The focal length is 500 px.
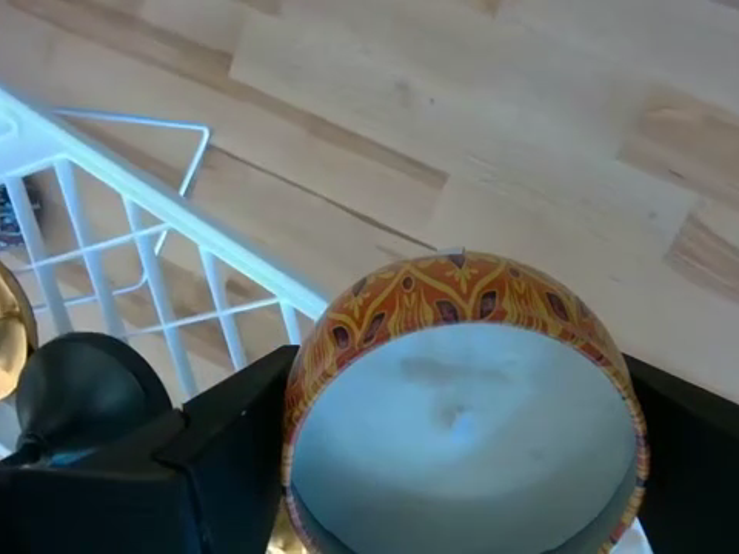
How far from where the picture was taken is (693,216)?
0.26 metres

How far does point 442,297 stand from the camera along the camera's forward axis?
2.98 inches

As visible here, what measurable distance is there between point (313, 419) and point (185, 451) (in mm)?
24

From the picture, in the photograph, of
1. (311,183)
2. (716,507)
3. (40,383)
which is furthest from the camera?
(311,183)

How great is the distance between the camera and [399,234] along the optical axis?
0.31 metres

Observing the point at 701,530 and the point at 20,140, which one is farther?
the point at 20,140

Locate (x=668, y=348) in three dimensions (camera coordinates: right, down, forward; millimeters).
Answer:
(171, 41, 271)

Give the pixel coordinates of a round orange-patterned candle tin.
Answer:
(462, 408)

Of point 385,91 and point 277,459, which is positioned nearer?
point 277,459

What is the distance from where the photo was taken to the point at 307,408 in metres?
0.08

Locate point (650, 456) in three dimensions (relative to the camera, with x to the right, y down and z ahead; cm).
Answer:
(4.8, 3.0, 8.1)

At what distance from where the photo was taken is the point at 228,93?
0.33 meters

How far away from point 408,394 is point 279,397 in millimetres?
23

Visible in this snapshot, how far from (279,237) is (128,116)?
0.442 ft

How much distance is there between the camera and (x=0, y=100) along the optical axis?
0.19 metres

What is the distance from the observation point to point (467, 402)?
8.3 cm

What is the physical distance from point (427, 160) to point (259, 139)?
0.11m

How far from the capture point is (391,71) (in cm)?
29.3
